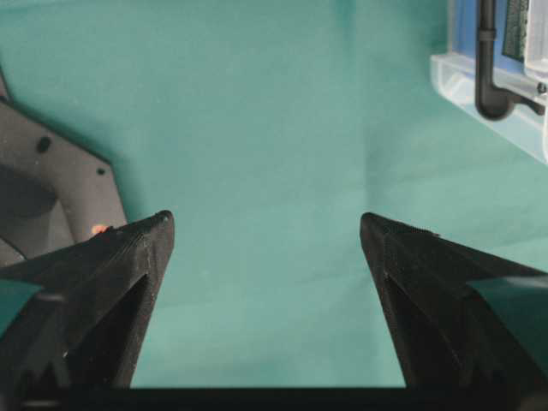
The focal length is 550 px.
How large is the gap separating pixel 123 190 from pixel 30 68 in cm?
10.3

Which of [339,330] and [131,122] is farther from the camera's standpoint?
[339,330]

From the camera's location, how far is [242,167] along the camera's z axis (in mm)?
403

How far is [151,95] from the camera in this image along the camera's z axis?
0.372 metres

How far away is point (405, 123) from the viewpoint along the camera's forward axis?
1.331ft

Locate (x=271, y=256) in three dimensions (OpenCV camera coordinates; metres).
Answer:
(0.005, 0.044, 0.438)

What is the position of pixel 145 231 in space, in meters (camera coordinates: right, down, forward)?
(-0.030, 0.008, 0.137)

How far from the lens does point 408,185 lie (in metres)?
0.428

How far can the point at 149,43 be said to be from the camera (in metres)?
0.358

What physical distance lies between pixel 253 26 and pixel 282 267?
19.0 centimetres

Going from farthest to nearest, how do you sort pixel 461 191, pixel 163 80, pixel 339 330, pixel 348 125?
pixel 339 330 → pixel 461 191 → pixel 348 125 → pixel 163 80

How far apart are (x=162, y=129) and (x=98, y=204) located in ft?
0.227

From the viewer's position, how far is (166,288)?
438mm

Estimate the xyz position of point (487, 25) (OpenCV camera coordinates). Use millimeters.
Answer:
(118, -94, 288)

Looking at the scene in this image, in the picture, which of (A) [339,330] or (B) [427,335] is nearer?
(B) [427,335]

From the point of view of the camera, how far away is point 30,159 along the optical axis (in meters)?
0.368

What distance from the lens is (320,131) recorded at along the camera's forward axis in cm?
39.9

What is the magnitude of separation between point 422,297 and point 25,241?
12.28 inches

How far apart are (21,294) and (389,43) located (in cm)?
33.7

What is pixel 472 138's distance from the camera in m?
0.418

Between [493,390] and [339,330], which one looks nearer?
[493,390]

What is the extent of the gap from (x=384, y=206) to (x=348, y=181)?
3.9cm

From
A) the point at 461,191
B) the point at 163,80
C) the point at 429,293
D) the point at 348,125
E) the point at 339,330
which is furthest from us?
the point at 339,330
